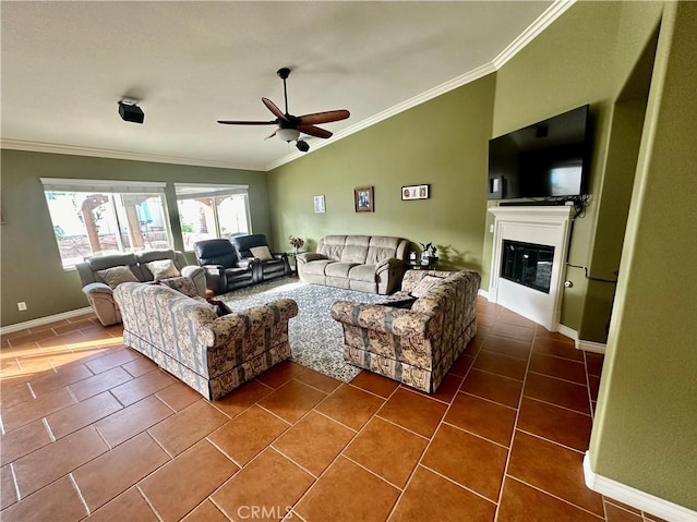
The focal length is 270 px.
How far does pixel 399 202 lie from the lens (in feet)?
16.3

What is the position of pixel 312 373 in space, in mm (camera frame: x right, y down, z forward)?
(-327, 1018, 2472)

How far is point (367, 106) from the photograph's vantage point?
4408 mm

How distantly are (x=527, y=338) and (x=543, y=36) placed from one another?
10.6ft

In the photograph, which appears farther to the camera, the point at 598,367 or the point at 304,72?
the point at 304,72

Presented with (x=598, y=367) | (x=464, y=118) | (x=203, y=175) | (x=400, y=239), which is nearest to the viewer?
(x=598, y=367)

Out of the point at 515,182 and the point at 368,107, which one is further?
the point at 368,107

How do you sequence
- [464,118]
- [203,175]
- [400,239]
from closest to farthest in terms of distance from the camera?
[464,118] < [400,239] < [203,175]

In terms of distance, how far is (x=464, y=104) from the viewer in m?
3.98

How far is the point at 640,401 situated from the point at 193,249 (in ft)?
21.7

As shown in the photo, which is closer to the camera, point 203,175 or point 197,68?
point 197,68

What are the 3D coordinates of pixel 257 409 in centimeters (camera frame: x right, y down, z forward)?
(-69, 112, 206)

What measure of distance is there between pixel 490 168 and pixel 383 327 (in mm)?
2846

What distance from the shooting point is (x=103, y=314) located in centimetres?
379

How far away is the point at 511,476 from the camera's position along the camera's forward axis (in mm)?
1480

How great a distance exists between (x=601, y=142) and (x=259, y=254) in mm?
5650

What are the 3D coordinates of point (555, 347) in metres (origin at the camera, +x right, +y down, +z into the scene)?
(2.11, 0.87, 2.77)

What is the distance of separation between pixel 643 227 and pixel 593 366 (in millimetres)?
1927

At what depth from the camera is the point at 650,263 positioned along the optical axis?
1.14 meters

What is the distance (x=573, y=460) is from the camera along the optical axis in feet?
5.09

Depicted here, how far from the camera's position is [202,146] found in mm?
5082

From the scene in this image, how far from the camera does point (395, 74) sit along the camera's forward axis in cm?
350

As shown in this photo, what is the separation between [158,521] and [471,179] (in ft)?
15.2
